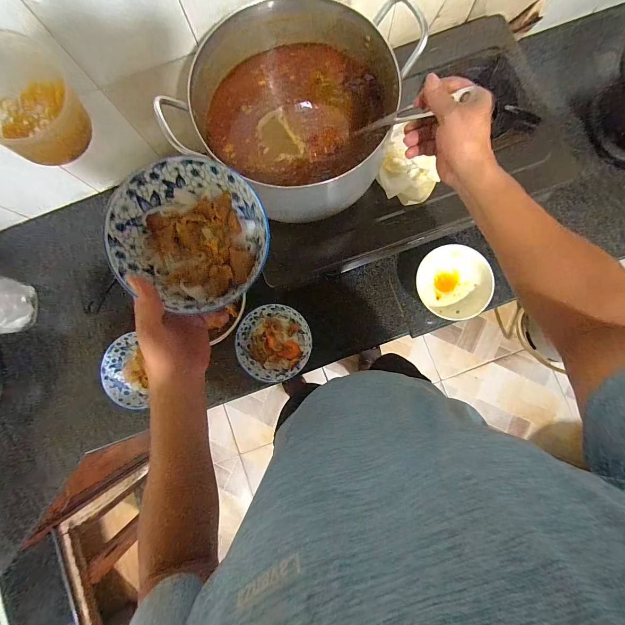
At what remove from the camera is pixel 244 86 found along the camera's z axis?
0.54 metres

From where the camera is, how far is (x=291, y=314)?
684 millimetres

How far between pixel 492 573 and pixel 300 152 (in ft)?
1.86

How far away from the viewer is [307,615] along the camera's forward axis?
0.16m

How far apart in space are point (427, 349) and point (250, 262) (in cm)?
115.3

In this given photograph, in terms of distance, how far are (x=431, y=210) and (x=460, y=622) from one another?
625 millimetres

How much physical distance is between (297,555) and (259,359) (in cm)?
51.0

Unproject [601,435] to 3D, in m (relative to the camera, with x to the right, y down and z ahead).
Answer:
(0.232, 0.099, 0.235)

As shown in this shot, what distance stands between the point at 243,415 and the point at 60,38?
1.31 m

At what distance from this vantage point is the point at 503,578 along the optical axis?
0.15 m

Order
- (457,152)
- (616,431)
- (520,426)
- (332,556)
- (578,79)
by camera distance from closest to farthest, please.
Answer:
(332,556), (616,431), (457,152), (578,79), (520,426)

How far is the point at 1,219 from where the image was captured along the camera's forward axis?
0.72 metres

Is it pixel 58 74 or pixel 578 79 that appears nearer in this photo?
pixel 58 74

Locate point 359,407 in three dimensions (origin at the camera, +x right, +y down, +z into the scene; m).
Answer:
(0.055, 0.110, 0.341)

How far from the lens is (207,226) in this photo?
0.34 m

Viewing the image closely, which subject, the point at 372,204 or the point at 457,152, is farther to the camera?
the point at 372,204

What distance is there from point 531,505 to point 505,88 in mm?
822

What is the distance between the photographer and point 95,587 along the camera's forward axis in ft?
3.18

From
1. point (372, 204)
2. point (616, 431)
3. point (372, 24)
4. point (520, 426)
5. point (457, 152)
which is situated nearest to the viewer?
point (616, 431)

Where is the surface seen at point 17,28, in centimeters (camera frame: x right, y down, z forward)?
(-41.0, -39.4, 40.7)

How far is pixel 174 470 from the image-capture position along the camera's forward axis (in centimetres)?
34.3

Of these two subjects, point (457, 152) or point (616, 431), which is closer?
point (616, 431)

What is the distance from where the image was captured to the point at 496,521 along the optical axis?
166mm
